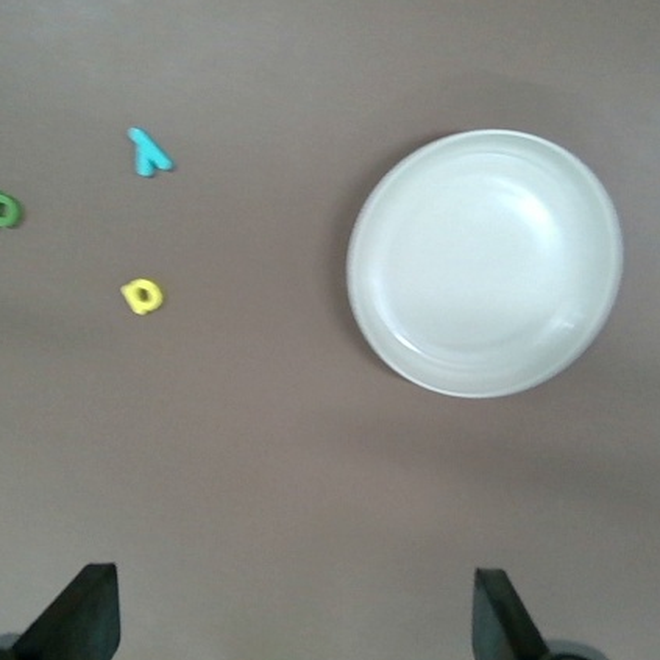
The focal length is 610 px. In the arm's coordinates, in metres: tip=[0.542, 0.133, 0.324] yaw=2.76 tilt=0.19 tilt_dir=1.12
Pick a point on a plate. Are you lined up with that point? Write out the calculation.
Plate: pixel (484, 256)
Spot straight below the gripper: (328, 311)
Error right in the picture ≈ 0.120 m
Error up in the picture ≈ 0.044 m
Picture right, in the arm's axes = (cos(yaw), sin(yaw)) = (cos(2.76), sin(2.76)) = (-0.928, 0.372)
Picture up, in the arm's axes = (-sin(yaw), cos(yaw)) = (-0.372, -0.928)
Move = error right × picture right + error up × picture up = 0.120 × (-0.928, 0.372) + 0.044 × (-0.372, -0.928) = (-0.128, 0.004) m
New position = tip + move = (0.542, 0.133) + (-0.128, 0.004) = (0.414, 0.137) m
Distance to move = √((-0.128)² + 0.004²) = 0.128 m
Lined up (within 0.02 m)? 0.128 ≥ 0.02, so no
